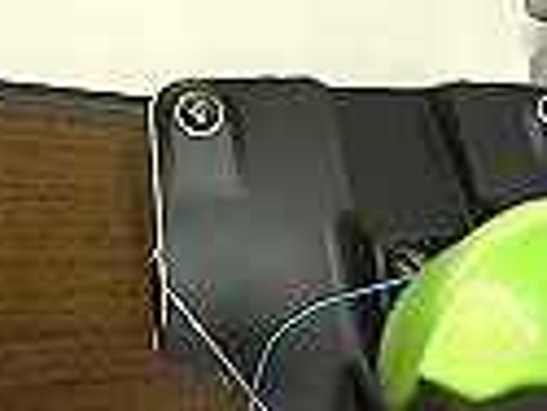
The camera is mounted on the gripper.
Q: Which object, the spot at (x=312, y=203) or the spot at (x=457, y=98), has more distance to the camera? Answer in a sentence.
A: Comparing the spot at (x=457, y=98) and the spot at (x=312, y=203), the more distant object is the spot at (x=457, y=98).
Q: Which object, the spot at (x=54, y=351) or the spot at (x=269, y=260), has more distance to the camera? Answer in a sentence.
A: Comparing the spot at (x=269, y=260) and the spot at (x=54, y=351), the more distant object is the spot at (x=54, y=351).
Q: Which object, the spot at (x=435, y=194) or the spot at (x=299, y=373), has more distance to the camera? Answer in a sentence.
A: Comparing the spot at (x=299, y=373) and the spot at (x=435, y=194), the more distant object is the spot at (x=435, y=194).
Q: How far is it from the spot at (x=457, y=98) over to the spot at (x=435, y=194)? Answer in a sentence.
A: The real-world distance between the spot at (x=457, y=98) and the spot at (x=435, y=194) is approximately 154 millimeters.
